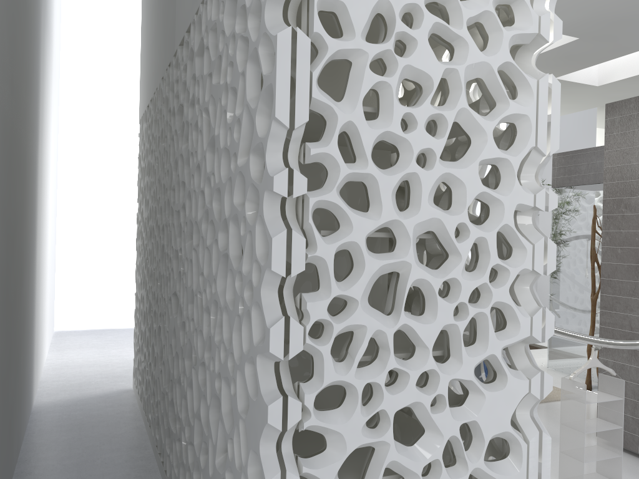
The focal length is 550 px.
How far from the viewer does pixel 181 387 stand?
11.1 ft

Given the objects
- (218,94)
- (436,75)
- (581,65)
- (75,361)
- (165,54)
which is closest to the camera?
(436,75)

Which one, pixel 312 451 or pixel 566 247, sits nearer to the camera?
pixel 312 451

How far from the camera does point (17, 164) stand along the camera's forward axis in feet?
12.9

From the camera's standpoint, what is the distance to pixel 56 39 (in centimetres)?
861

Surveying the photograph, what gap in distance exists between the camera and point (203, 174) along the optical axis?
2954 millimetres

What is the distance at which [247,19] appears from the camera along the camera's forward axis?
7.14 feet

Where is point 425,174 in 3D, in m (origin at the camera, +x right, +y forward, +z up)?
(0.40, 2.07, 0.24)

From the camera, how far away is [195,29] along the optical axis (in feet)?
11.0

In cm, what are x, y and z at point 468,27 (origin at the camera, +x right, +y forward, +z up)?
(68, 252, 97)

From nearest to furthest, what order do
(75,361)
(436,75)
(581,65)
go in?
(436,75) < (581,65) < (75,361)

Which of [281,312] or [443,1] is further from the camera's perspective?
[443,1]

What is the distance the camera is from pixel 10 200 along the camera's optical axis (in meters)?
3.57

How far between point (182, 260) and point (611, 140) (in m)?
3.59

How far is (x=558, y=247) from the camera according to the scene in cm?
721

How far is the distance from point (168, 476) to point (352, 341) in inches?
96.9

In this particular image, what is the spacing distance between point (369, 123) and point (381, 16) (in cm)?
45

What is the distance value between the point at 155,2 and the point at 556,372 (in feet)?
20.8

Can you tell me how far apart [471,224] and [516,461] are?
39.7 inches

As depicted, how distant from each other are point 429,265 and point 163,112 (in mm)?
2647

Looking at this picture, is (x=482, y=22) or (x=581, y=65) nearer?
(x=482, y=22)

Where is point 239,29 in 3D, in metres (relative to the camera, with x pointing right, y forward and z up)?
(-0.34, 2.35, 0.89)

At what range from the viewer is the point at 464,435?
267 cm
